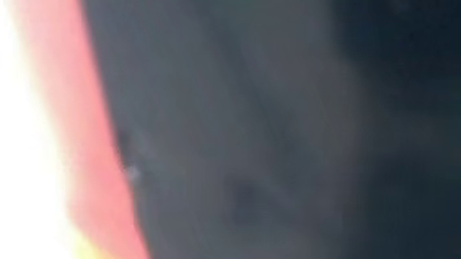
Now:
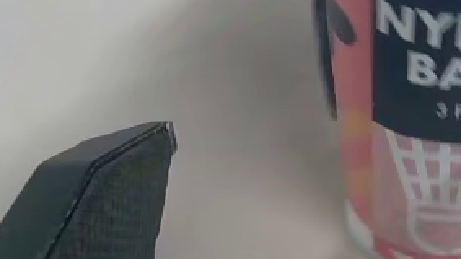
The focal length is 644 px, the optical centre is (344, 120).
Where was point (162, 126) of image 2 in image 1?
out of view
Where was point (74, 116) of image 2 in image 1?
out of view
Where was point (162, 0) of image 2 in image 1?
out of view
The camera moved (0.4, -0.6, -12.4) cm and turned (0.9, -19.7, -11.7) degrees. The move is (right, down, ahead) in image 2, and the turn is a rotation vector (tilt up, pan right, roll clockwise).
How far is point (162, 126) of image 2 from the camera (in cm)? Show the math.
Match in image 1: out of view, so can't triangulate
Depth: about 9.7 cm
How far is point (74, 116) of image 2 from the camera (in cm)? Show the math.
Match in image 1: out of view, so can't triangulate
Depth: about 22.8 cm
